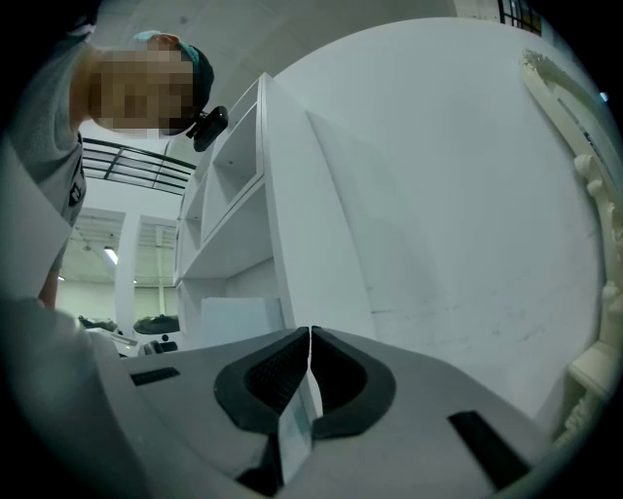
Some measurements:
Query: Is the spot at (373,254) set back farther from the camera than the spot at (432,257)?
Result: yes
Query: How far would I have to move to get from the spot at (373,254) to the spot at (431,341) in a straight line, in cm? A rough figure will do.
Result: 23
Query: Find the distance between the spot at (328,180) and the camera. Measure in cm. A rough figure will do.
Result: 38
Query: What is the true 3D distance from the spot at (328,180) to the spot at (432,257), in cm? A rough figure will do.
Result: 31
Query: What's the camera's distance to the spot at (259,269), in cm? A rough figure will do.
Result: 57
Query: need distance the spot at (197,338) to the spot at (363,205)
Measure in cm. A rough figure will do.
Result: 87
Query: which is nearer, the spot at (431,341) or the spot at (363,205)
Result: spot at (431,341)
